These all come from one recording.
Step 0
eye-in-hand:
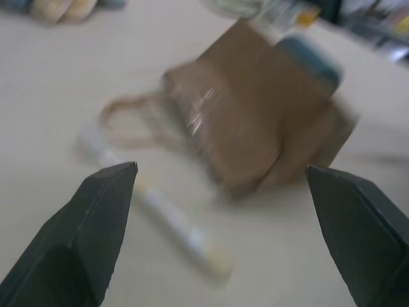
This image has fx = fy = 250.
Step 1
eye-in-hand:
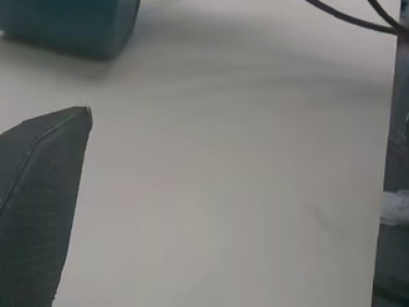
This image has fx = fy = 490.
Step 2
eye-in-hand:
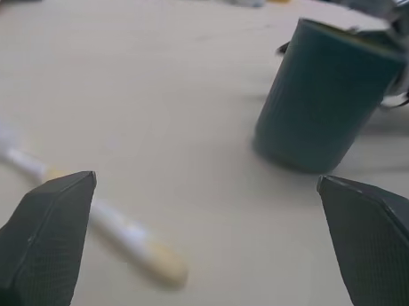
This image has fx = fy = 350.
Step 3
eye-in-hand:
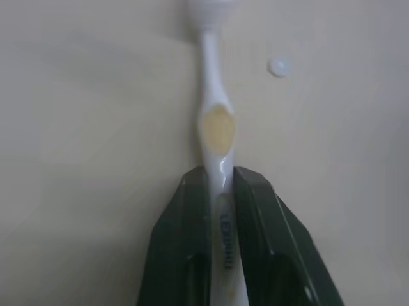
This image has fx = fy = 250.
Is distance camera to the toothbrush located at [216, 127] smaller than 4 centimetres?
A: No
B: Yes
A
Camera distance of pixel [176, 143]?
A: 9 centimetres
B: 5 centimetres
A
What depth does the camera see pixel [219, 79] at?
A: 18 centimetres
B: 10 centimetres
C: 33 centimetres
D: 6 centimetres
B
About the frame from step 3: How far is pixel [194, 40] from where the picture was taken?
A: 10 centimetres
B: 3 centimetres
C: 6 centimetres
A
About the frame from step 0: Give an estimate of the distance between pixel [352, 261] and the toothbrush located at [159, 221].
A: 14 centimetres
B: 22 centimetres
A
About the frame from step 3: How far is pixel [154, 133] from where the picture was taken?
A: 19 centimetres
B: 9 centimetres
B
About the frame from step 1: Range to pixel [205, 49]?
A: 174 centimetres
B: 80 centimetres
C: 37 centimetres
C
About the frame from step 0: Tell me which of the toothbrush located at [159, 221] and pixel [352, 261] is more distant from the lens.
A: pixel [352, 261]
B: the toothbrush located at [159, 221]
B
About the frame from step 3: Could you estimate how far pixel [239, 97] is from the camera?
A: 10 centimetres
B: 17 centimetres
A
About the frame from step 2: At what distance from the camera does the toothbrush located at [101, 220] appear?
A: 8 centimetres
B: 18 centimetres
B
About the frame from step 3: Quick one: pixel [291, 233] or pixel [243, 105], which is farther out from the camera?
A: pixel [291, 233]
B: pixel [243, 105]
B
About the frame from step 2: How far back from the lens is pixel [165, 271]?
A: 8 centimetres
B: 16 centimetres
B
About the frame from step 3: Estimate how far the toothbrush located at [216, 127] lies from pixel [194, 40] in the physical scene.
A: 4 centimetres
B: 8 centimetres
A
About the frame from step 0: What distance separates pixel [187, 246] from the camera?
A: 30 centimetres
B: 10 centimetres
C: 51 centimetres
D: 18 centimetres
D
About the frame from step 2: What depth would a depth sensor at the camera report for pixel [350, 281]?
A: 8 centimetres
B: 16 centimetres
A
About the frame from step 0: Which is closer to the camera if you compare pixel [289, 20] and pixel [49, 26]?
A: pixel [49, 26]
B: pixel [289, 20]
A
